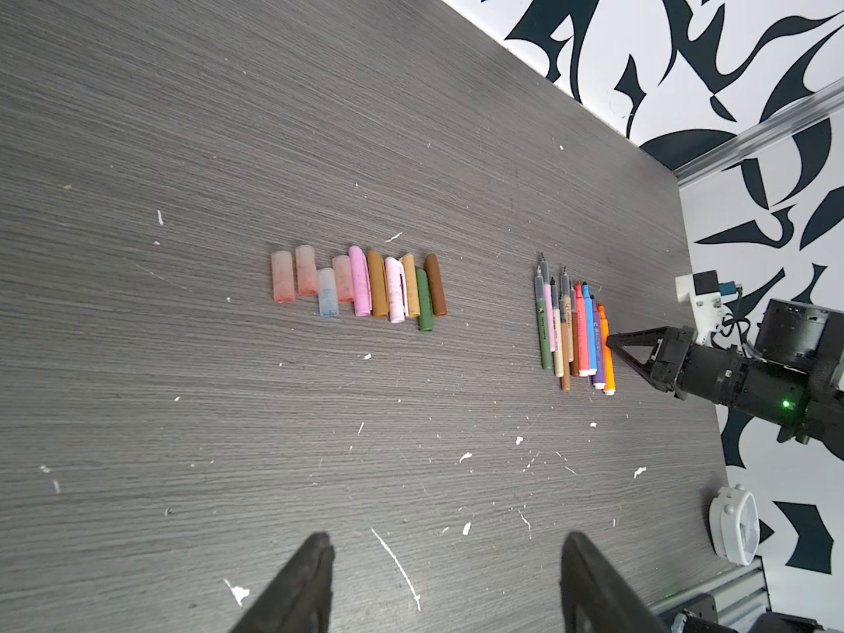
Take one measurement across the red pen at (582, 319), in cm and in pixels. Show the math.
True size ≈ 12.1 cm
Endpoints: (581, 283), (584, 375)
Apparent size = √((584 - 581)² + (375 - 283)²) = 92 px
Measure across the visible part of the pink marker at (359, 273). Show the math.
True size ≈ 5.9 cm
Endpoints: (357, 246), (363, 315)
Apparent size = √((363 - 357)² + (315 - 246)²) = 69 px
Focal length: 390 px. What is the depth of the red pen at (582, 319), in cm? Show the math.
Depth = focal length × true size / apparent size = 390 × 12.1 / 92 = 51.3 cm
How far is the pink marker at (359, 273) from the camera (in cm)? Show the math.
Depth = focal length × true size / apparent size = 390 × 5.9 / 69 = 33.3 cm
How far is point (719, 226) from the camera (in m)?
0.83
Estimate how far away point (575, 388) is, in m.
0.51
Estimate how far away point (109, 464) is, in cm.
23.7
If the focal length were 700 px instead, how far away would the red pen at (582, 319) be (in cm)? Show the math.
Depth = focal length × true size / apparent size = 700 × 12.1 / 92 = 92.1 cm
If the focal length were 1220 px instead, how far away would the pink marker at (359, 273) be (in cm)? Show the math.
Depth = focal length × true size / apparent size = 1220 × 5.9 / 69 = 104.3 cm
